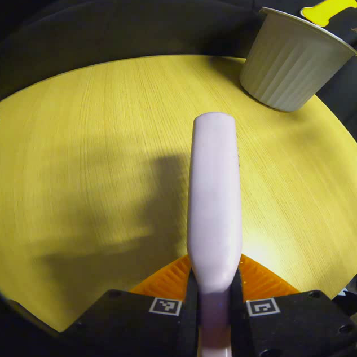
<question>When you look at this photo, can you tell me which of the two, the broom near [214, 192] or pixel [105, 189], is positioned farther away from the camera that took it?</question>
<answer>Pixel [105, 189]</answer>
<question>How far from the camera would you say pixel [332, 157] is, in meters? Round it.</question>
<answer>0.25 m</answer>
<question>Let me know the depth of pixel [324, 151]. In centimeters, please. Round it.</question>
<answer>25 cm</answer>
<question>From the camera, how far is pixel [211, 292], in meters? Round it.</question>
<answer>0.09 m</answer>
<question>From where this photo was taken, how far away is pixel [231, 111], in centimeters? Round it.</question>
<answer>26 cm</answer>
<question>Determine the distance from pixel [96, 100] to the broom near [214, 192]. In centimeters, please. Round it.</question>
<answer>26 cm</answer>
